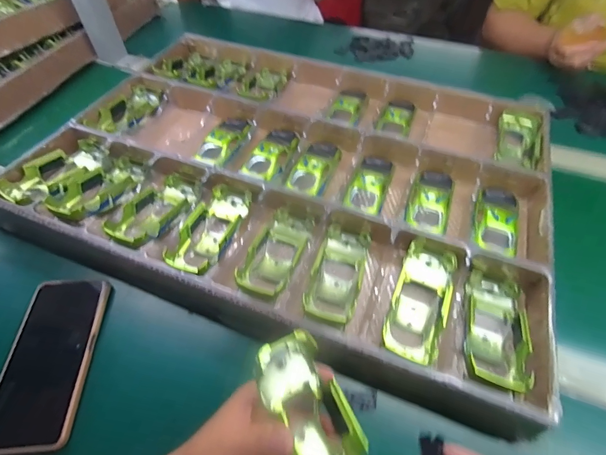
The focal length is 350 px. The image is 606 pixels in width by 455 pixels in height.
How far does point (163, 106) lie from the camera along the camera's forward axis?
0.56 m

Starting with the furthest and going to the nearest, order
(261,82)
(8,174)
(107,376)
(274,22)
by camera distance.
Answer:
1. (274,22)
2. (261,82)
3. (8,174)
4. (107,376)

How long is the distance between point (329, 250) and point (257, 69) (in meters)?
0.40

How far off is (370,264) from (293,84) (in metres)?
0.37

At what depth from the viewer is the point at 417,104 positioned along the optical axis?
1.821 feet

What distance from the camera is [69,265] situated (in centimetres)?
53.7

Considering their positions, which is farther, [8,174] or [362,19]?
[362,19]

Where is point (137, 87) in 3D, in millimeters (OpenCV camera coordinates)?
(-279, -235, 581)

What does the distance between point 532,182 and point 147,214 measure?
495 millimetres

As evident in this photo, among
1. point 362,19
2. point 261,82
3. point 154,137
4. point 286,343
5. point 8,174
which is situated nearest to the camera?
point 286,343

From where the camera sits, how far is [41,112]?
0.61 m

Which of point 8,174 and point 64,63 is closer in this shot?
point 8,174

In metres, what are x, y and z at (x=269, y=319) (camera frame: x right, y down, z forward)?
(-0.032, 0.088, 0.330)

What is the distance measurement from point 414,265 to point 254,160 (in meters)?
0.25

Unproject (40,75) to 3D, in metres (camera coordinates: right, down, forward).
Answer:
(-0.465, -0.269, 0.611)

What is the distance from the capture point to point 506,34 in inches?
32.70

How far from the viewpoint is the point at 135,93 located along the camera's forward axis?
1.900 ft

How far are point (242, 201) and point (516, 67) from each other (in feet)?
2.11

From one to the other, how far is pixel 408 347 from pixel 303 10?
36.50 inches

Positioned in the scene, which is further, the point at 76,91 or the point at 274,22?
the point at 274,22

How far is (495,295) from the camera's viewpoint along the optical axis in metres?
0.38

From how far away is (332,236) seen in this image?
42.5 cm

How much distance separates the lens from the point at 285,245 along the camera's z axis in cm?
42.7
